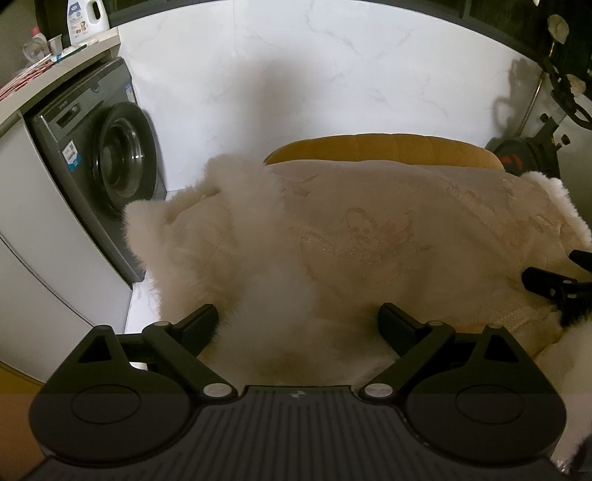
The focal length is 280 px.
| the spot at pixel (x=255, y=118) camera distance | 121.0 cm. |
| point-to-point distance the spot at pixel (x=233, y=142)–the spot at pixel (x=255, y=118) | 17.8 cm. |
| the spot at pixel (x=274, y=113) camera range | 119.8 cm. |
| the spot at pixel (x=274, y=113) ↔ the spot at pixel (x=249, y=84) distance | 19.1 cm. |
